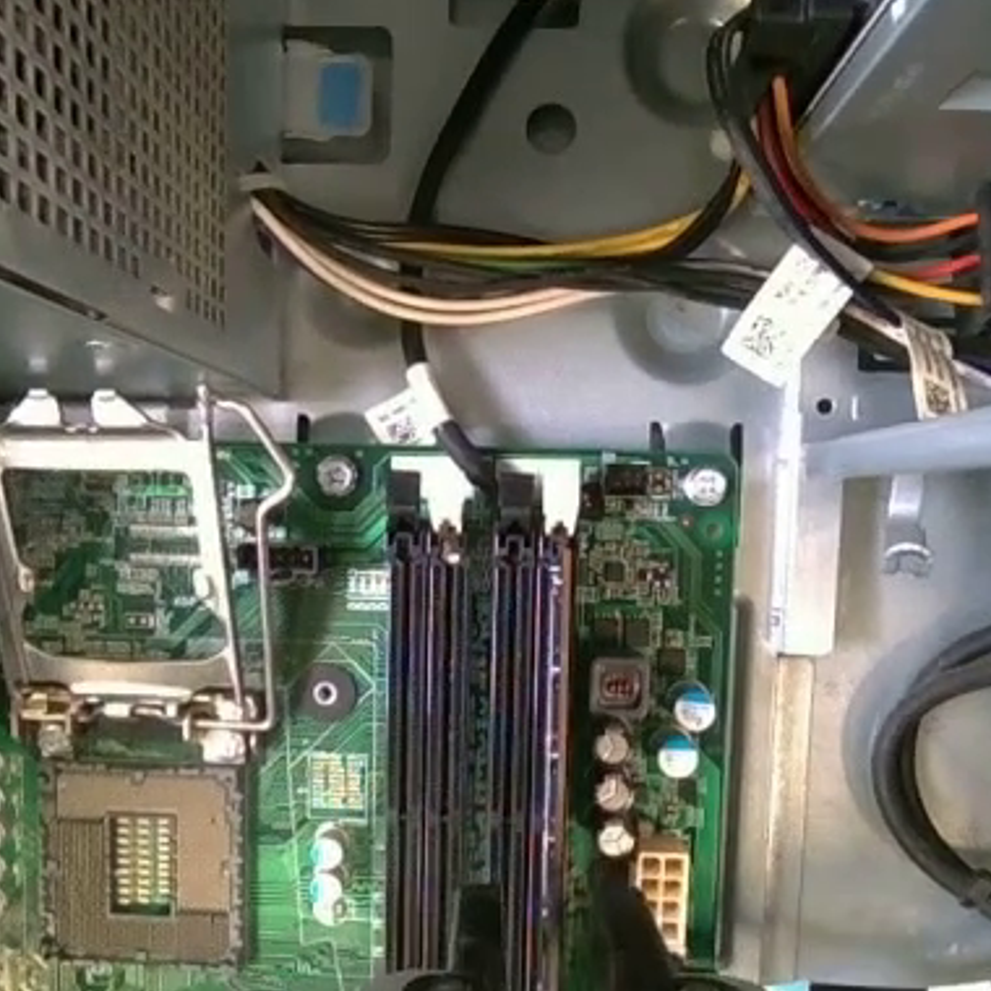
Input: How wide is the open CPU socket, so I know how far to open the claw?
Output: 39 millimetres
